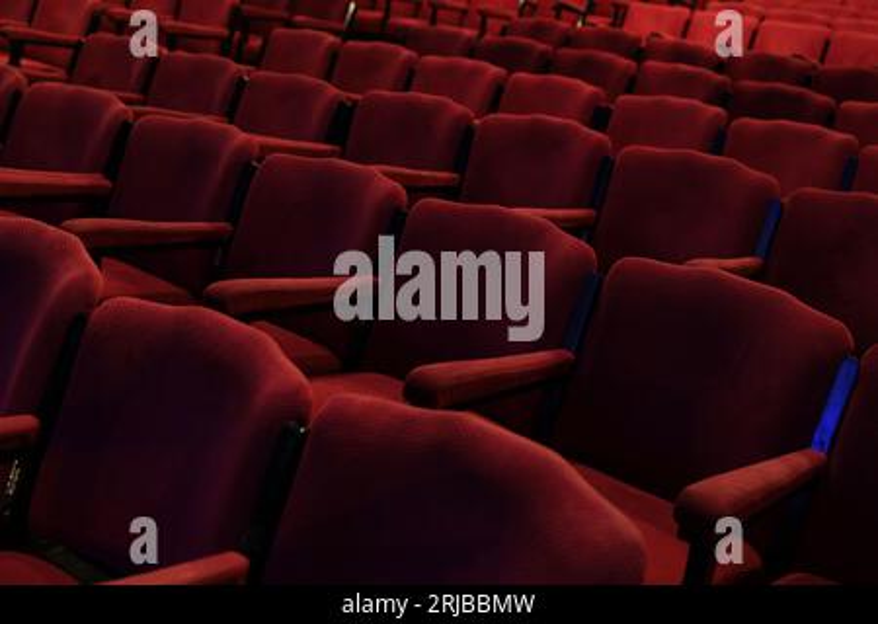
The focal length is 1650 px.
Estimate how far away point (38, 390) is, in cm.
250.9
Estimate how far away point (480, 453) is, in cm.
211.2
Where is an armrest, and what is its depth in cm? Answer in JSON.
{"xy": [482, 377], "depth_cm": 264.3}
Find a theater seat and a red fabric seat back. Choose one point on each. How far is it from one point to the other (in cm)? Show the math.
Theater seat: at (439, 506), depth ≈ 211.8 cm
Red fabric seat back: at (703, 379), depth ≈ 271.4 cm
Difference in the image plane ≈ 45.4 cm
Depth difference = 271.4 - 211.8 = 59.6 cm
Total distance = sqrt(difference in the image plane^2 + depth difference^2) = sqrt(45.4^2 + 59.6^2) = 74.9 cm
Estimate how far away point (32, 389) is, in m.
2.512
